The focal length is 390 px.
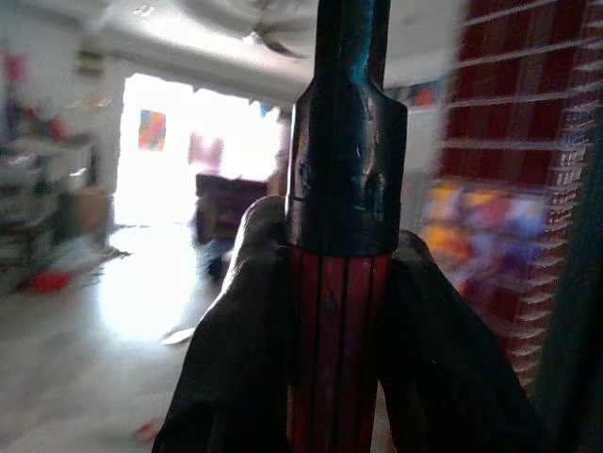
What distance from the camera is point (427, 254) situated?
7.6cm

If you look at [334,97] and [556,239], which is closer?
[334,97]

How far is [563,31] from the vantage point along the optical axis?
420mm

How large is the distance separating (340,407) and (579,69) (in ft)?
1.57

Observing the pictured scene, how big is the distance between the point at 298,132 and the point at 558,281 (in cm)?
43.1

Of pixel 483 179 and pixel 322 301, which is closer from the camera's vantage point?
pixel 322 301

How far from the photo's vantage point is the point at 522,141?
17.33 inches

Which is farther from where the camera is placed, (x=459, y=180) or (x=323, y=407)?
(x=459, y=180)

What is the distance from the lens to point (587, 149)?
1.281 feet

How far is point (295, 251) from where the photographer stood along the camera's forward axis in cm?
7.2

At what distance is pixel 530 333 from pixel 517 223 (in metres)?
0.12

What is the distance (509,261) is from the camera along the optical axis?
433mm

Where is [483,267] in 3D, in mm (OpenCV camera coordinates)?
(214, 50, 457)

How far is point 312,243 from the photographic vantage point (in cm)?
7.0

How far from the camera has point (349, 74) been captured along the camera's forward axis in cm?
6.4

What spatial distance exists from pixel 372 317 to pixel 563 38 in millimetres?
492

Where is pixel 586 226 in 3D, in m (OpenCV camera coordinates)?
(0.287, 0.001, 0.388)

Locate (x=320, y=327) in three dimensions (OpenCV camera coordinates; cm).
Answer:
(0.3, 1.9, 7.2)

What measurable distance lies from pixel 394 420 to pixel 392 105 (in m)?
0.06

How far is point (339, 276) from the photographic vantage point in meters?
0.07
